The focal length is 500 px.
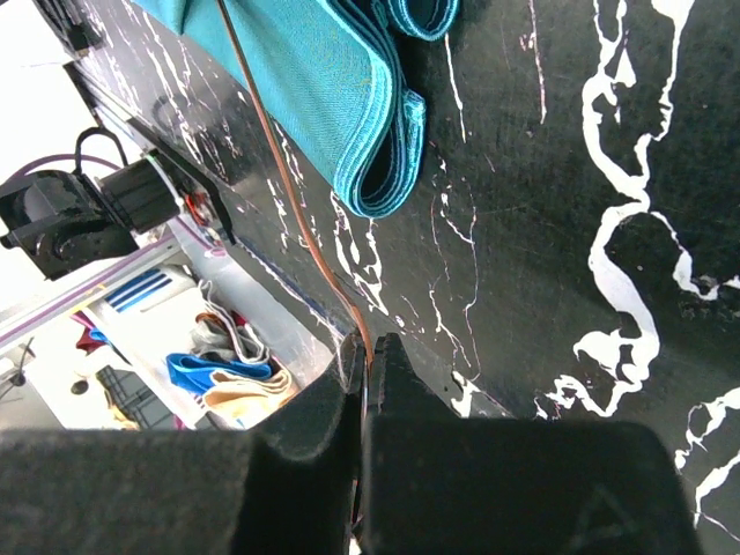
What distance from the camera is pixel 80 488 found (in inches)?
1.24

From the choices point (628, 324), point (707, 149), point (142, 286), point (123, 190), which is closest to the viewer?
point (707, 149)

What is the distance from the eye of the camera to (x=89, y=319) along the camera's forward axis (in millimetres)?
873

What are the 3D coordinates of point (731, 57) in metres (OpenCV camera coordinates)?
(0.060, -0.037, 0.080)

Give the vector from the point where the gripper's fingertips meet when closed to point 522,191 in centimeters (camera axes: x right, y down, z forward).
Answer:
(4.2, -4.3, -1.2)

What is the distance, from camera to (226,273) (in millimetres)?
633

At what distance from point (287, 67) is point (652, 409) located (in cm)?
17.4

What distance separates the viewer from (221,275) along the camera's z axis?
684 millimetres

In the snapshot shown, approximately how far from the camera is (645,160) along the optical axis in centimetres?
10.3

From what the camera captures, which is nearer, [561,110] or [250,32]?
[561,110]

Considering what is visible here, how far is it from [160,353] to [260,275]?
374mm

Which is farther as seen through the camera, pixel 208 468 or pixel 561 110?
pixel 561 110

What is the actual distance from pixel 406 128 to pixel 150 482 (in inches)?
5.57

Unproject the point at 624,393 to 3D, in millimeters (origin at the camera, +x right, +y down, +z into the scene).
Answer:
(79, 36, 151)

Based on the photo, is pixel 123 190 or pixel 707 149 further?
pixel 123 190

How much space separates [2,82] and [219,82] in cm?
51.1

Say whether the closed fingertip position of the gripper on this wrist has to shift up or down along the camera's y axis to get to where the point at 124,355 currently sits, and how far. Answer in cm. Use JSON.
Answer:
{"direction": "down", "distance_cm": 9.7}

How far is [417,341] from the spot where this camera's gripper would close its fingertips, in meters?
0.119

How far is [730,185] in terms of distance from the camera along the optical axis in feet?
0.299

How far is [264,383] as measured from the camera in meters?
0.710

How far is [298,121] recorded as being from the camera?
0.209m

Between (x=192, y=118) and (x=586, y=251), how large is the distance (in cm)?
30.9

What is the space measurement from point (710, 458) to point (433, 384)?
16.1 centimetres

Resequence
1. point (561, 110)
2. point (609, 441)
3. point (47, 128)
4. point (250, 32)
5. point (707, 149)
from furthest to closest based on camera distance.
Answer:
point (47, 128), point (250, 32), point (561, 110), point (707, 149), point (609, 441)

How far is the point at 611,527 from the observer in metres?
0.028

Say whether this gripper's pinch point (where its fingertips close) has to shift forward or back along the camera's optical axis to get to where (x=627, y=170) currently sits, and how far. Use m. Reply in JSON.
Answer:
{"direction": "back", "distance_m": 0.042}

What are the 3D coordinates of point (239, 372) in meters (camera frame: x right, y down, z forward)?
(-0.181, 0.133, 0.710)
